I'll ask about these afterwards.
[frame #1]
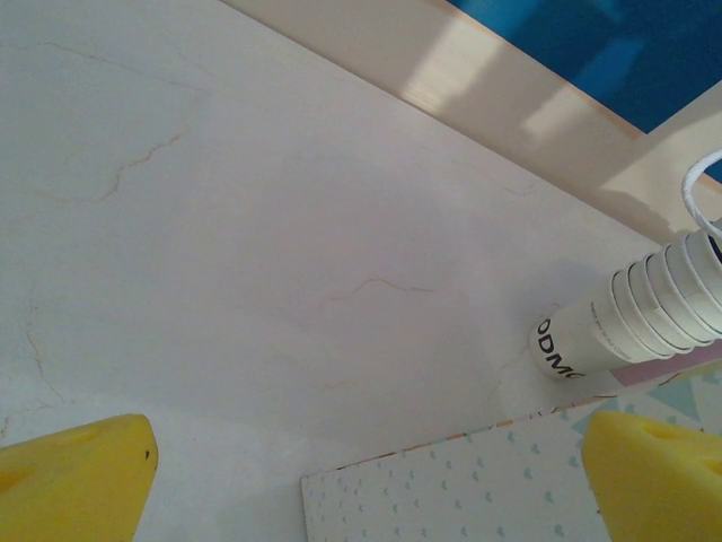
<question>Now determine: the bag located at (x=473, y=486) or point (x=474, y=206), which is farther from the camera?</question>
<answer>point (x=474, y=206)</answer>
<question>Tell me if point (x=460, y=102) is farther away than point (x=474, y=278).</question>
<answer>yep</answer>
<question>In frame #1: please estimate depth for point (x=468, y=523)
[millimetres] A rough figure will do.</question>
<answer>approximately 168 mm</answer>
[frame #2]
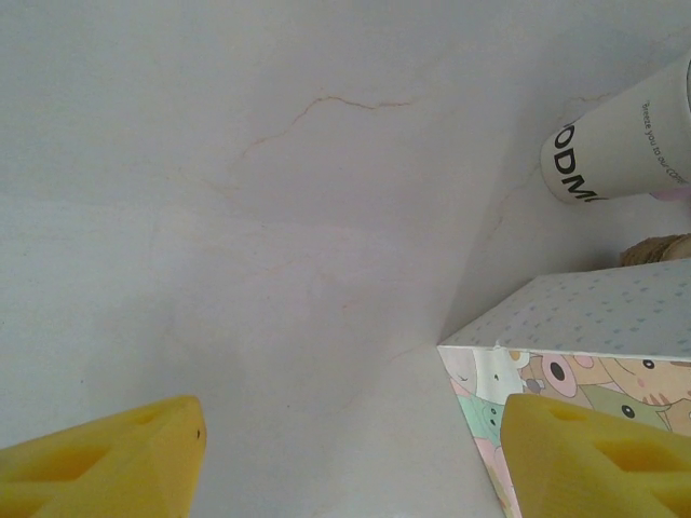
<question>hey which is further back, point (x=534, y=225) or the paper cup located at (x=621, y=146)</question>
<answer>point (x=534, y=225)</answer>
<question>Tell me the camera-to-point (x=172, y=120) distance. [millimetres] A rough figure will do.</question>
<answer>approximately 224 mm</answer>
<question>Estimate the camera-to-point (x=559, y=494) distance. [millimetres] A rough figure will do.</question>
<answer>approximately 70 mm</answer>
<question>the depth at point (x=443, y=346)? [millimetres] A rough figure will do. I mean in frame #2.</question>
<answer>approximately 267 mm</answer>
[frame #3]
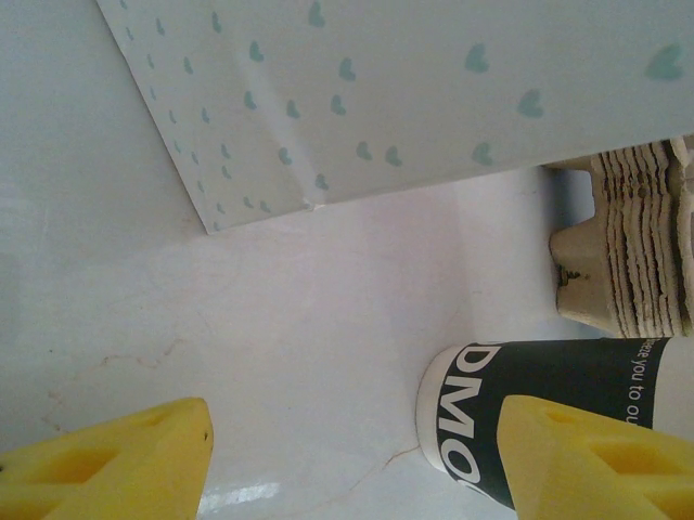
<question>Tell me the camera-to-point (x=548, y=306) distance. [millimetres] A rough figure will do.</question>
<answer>approximately 295 mm</answer>
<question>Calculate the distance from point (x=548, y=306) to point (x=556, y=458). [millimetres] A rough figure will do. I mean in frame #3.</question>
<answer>approximately 250 mm</answer>
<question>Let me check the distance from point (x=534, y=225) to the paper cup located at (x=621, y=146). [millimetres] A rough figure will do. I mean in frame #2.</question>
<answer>approximately 79 mm</answer>
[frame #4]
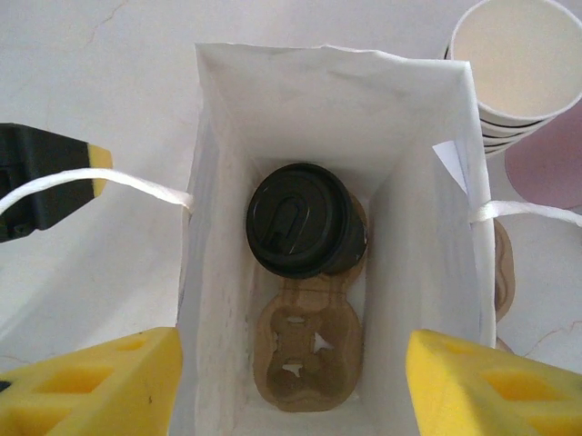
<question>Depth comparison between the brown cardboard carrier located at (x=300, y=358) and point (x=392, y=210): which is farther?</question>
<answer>the brown cardboard carrier located at (x=300, y=358)</answer>
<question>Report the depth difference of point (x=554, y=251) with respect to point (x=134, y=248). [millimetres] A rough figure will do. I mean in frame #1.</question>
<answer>approximately 269 mm</answer>
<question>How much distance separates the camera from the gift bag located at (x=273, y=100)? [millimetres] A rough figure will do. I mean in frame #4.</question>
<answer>approximately 189 mm</answer>
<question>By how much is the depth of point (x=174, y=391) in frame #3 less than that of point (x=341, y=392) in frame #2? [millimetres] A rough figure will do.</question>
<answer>124 mm</answer>
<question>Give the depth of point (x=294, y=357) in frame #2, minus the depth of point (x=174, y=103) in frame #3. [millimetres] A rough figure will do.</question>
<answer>131 mm</answer>
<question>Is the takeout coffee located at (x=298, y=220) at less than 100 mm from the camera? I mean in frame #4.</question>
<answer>nope</answer>
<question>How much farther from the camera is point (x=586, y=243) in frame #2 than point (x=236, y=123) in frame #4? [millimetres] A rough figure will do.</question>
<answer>140 mm</answer>
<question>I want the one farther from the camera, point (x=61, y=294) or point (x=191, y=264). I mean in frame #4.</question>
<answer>point (x=61, y=294)</answer>
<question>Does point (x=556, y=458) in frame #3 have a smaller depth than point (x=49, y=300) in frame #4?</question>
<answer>yep</answer>
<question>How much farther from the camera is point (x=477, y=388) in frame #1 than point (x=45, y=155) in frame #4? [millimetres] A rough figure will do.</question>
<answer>207 mm</answer>
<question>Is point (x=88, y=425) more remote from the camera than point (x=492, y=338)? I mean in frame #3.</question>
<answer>nope</answer>
